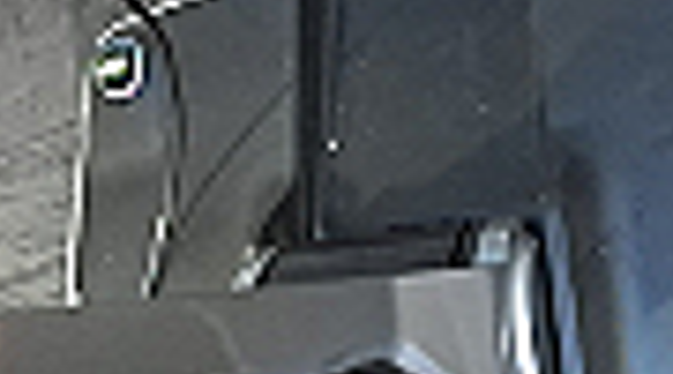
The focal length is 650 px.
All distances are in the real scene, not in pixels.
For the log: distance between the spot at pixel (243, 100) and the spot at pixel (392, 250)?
0.230 m

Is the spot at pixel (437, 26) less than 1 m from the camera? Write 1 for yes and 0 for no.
1

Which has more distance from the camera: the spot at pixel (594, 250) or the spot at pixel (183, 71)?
The spot at pixel (183, 71)

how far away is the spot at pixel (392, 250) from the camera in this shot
0.360 m

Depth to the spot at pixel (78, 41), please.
1.032 m

